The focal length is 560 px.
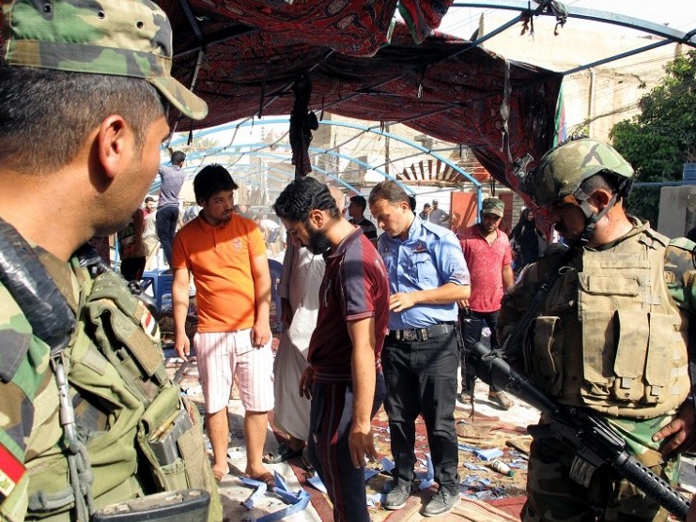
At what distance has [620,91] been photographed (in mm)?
24329

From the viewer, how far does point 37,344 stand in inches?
32.8

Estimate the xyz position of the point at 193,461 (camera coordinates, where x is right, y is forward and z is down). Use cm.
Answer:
(-32, 116, 42)

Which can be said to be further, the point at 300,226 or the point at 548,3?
the point at 548,3

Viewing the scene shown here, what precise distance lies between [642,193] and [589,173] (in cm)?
1397

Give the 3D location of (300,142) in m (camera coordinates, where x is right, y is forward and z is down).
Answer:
(-0.48, 5.53, -1.18)

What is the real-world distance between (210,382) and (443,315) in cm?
157

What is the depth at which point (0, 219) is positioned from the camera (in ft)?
2.96

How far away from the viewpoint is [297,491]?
369 centimetres

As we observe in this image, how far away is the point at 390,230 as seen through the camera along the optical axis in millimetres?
3790

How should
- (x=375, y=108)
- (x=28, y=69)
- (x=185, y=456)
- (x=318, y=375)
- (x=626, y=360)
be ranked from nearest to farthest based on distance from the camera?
(x=28, y=69)
(x=185, y=456)
(x=626, y=360)
(x=318, y=375)
(x=375, y=108)

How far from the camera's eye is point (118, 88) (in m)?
0.96

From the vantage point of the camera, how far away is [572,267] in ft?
7.71

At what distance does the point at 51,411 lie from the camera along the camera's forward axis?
0.88 m

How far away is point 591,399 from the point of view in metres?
2.14

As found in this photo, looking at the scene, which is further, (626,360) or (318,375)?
(318,375)

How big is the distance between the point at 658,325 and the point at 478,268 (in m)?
3.49

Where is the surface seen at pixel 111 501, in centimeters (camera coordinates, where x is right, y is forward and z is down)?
(-44, 104, 45)

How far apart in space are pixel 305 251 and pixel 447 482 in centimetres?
179

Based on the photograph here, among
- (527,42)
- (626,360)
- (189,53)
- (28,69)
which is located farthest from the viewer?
(527,42)

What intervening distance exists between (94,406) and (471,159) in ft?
65.2

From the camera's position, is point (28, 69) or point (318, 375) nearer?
point (28, 69)

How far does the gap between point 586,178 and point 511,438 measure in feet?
9.99
